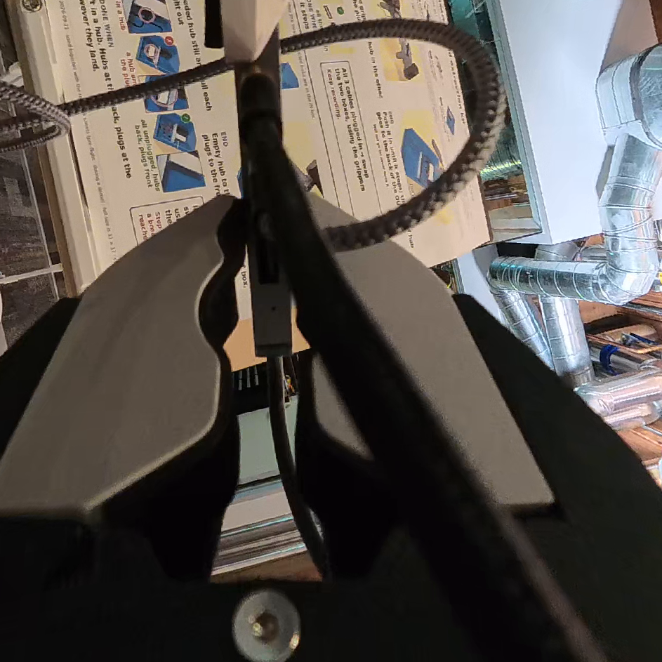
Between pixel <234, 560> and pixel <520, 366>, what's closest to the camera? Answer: Pixel <520, 366>
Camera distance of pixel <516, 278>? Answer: 346.1 centimeters
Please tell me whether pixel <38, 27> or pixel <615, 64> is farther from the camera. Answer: Pixel <615, 64>
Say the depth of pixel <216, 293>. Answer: 9.8 centimeters
